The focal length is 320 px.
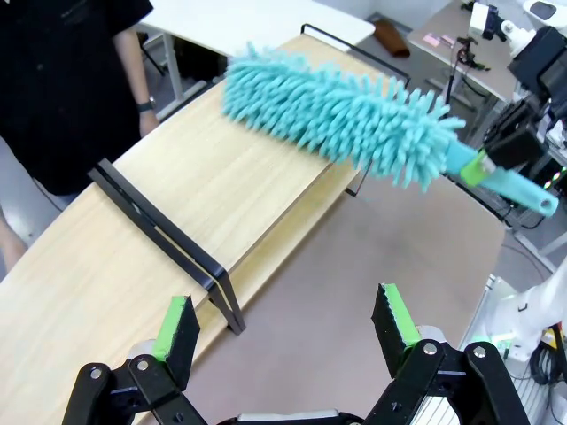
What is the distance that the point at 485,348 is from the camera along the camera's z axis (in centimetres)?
8.9

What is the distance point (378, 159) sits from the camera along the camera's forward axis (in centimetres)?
31.4

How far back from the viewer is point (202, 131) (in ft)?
1.240

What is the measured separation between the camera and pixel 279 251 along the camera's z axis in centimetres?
50.6

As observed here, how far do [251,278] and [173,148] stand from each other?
0.746ft

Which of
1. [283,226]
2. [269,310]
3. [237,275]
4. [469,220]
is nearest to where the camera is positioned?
[237,275]

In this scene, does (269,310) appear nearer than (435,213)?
Yes

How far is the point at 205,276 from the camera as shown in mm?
282

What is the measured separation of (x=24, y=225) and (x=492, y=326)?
7.430ft

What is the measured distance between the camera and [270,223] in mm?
327

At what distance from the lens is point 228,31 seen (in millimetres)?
1071

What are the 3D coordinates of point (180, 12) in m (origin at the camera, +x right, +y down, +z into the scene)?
(-0.449, -0.886, 1.145)

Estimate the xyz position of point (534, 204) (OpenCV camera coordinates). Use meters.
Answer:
(0.264, -0.013, 0.265)

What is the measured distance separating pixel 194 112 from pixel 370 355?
0.541m

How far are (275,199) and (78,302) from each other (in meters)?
0.234

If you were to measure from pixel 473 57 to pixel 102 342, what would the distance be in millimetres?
1717

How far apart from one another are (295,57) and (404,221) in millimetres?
513

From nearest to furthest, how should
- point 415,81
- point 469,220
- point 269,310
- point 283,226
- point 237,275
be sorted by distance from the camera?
1. point 237,275
2. point 283,226
3. point 269,310
4. point 469,220
5. point 415,81

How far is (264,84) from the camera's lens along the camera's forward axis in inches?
13.69

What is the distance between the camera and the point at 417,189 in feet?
2.545

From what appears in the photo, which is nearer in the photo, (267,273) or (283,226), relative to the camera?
(267,273)

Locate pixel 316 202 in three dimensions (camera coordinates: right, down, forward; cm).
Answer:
(5.6, -2.6, 55.0)
